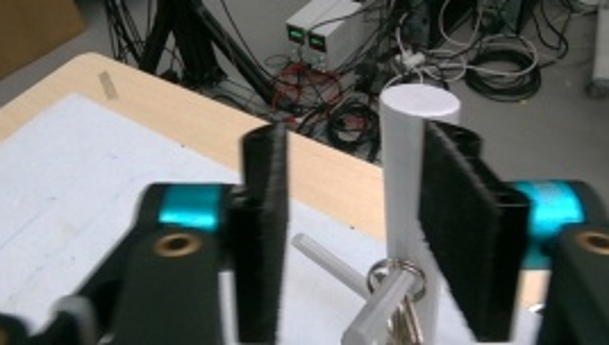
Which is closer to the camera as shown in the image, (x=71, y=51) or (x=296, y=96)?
(x=296, y=96)

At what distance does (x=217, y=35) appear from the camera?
55.31 inches

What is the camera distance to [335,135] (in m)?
1.369

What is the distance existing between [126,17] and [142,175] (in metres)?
0.893

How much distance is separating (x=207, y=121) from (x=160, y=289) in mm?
482

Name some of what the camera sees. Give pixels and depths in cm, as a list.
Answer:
- peg (385, 316): 14.2 cm
- white post (412, 171): 11.9 cm

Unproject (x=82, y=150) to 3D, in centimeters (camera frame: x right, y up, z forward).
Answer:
(-23.2, 2.3, 51.6)

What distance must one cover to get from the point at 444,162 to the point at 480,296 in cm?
2.5

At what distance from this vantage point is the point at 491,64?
148.1 cm

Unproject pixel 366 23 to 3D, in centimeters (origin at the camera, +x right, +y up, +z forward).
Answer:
(20.8, 49.7, 162.2)

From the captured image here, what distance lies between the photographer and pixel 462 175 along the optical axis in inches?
3.35

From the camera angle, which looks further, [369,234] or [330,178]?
[330,178]

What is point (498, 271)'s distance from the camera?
77mm

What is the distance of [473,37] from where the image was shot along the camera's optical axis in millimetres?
1553

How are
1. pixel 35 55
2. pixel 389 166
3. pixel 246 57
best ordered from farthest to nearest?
1. pixel 35 55
2. pixel 246 57
3. pixel 389 166

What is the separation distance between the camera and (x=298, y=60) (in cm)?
160.9

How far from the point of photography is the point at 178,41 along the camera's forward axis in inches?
57.23

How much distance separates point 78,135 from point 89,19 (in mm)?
1754
